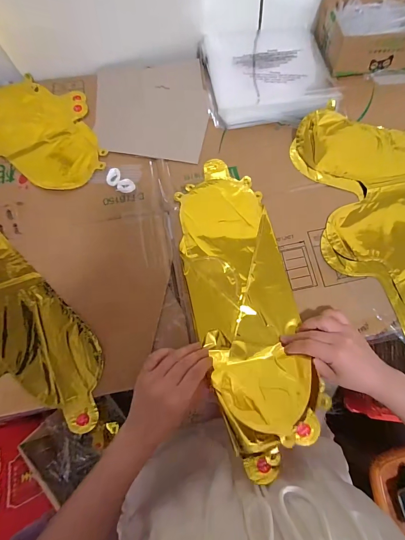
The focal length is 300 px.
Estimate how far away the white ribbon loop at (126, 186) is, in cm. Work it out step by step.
Endpoints: (116, 186), (135, 186)
Actual span ≈ 3.1 cm
Apparent span = 135 − 116 = 19 px
Depth = focal length × actual span / apparent span = 300 × 3.1 / 19 = 48.9 cm
